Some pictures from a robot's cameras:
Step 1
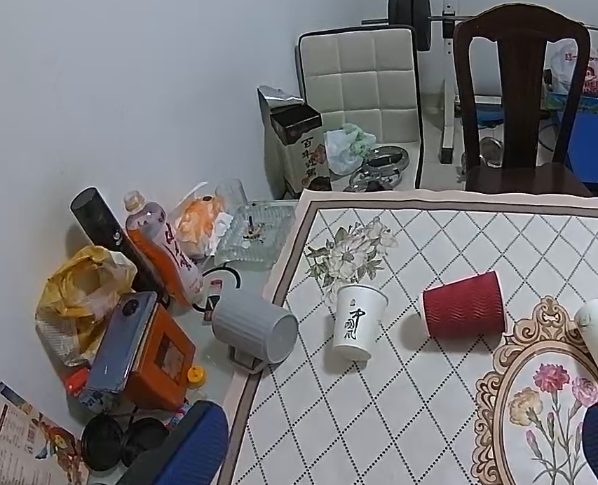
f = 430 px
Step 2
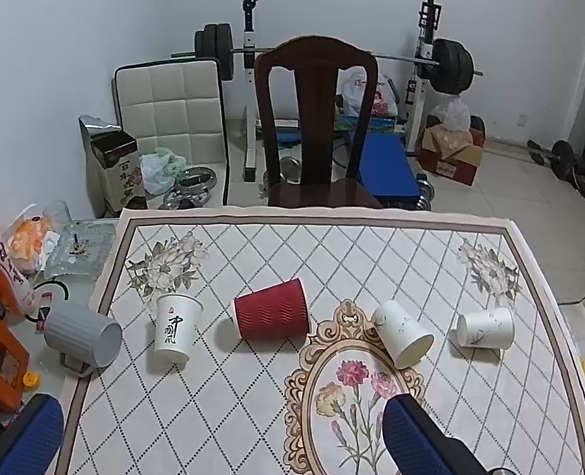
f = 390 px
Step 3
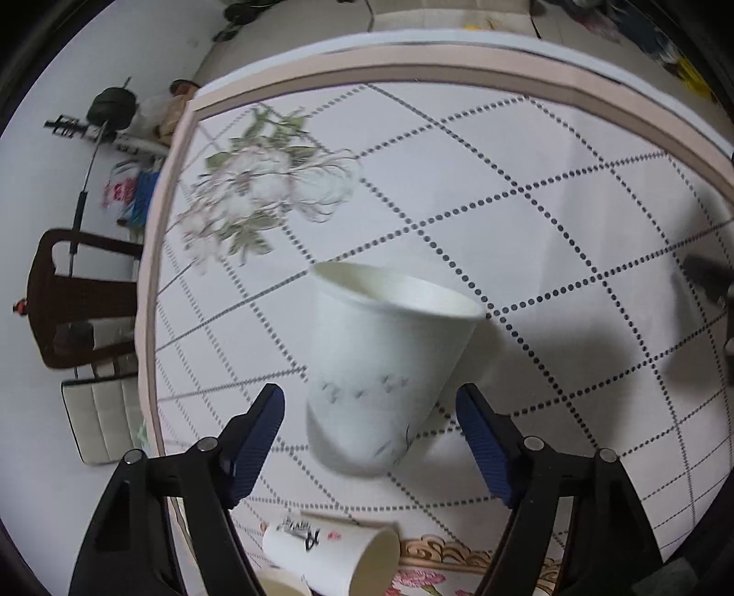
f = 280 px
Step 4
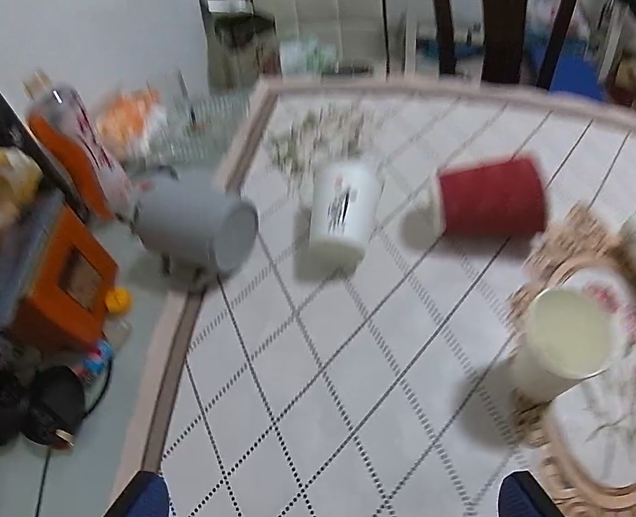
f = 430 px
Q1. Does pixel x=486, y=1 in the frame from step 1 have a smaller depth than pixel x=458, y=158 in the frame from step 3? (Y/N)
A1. N

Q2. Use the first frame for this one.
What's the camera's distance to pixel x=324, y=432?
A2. ~0.516 m

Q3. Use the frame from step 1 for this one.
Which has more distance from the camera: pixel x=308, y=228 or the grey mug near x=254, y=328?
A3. pixel x=308, y=228

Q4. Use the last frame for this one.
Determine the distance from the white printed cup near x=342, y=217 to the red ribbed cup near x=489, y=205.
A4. ~0.138 m

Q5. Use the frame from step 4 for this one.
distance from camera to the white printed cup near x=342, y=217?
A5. ~0.394 m

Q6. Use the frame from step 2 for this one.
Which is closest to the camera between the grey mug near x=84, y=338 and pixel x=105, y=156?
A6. the grey mug near x=84, y=338

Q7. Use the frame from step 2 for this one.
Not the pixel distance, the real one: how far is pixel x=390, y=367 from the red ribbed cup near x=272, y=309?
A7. ~0.206 m

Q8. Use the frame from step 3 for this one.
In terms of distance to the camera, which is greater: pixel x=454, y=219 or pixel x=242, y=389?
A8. pixel x=242, y=389

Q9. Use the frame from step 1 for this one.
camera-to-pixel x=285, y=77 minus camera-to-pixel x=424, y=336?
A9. ~0.787 m

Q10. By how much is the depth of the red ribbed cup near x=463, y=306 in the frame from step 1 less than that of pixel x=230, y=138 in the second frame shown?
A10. 1.977 m

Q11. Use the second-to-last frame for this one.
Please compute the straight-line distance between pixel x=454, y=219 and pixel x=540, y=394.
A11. ~0.109 m

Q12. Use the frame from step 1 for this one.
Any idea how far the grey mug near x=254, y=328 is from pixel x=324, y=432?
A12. ~0.165 m

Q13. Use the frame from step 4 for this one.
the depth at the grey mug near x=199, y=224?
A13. ~0.393 m

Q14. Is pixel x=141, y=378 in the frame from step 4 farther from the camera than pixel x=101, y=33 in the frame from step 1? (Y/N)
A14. N

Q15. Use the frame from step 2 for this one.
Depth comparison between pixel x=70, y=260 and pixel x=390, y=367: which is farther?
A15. pixel x=70, y=260

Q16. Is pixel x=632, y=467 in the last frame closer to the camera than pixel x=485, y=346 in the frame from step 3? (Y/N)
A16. N

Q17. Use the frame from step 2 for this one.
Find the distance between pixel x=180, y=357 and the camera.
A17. ~0.527 m

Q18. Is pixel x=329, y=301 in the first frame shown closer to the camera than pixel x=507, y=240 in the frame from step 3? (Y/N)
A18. N

